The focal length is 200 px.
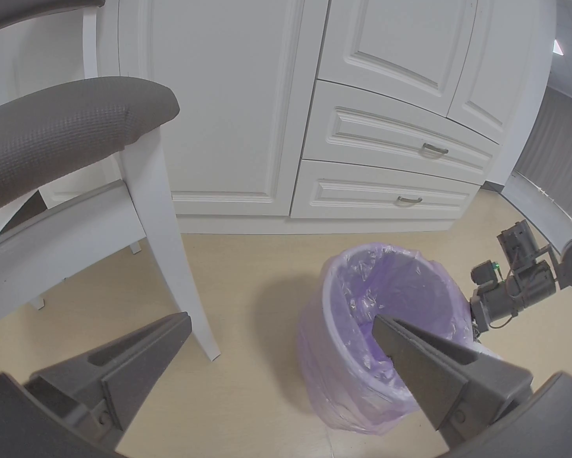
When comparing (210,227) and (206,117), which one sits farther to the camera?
(210,227)

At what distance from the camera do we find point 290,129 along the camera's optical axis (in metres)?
0.41

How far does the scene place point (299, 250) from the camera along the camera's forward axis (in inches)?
24.04

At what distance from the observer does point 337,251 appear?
62.8 cm

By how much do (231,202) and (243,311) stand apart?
27.4 centimetres

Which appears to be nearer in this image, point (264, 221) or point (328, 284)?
point (328, 284)

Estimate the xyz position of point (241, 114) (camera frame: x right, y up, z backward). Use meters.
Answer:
(-0.091, 0.236, -0.376)

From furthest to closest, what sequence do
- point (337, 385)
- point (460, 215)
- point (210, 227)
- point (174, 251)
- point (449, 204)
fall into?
point (460, 215)
point (449, 204)
point (210, 227)
point (337, 385)
point (174, 251)

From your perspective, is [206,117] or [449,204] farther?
[449,204]

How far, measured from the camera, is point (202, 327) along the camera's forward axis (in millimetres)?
240

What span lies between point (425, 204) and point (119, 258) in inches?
39.72

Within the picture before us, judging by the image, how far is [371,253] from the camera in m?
0.31

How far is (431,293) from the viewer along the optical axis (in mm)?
284

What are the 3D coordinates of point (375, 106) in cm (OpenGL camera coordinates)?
(20.9, 27.8, -39.8)

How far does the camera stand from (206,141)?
1.323ft

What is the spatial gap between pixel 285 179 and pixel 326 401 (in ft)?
1.49

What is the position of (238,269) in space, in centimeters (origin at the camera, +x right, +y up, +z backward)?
(-12.6, -10.7, -52.6)

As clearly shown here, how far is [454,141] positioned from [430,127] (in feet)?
0.42

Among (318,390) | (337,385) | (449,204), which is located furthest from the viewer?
(449,204)

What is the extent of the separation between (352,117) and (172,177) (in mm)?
452

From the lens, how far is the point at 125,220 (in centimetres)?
10.4

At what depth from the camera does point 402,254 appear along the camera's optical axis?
312 millimetres

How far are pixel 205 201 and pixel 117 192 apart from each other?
433 mm
